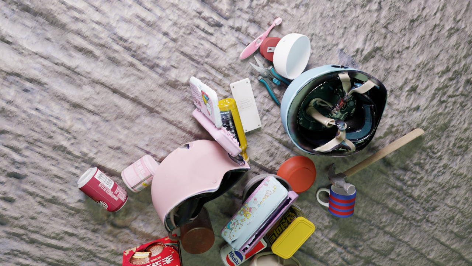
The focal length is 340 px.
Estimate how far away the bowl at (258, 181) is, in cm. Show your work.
Opposite edges: (241, 199), (291, 187)
Physical size across the line of sight ≈ 14.3 cm
Size in pixels = √((291 − 241)² + (199 − 187)²) = 51 px
Depth = focal length × physical size / size in pixels = 340 × 14.3 / 51 = 95.3 cm
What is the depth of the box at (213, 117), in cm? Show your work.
Opposite edges: (194, 77), (230, 155)
Physical size across the line of sight ≈ 18.9 cm
Size in pixels = √((230 − 194)² + (155 − 77)²) = 86 px
Depth = focal length × physical size / size in pixels = 340 × 18.9 / 86 = 74.7 cm
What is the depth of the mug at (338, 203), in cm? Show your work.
Opposite edges: (315, 195), (356, 195)
Physical size across the line of sight ≈ 12.1 cm
Size in pixels = 356 − 315 = 41 px
Depth = focal length × physical size / size in pixels = 340 × 12.1 / 41 = 100.3 cm
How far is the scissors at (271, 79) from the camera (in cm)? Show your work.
Opposite edges: (255, 55), (288, 85)
Physical size across the line of sight ≈ 11.2 cm
Size in pixels = √((288 − 255)² + (85 − 55)²) = 45 px
Depth = focal length × physical size / size in pixels = 340 × 11.2 / 45 = 84.6 cm
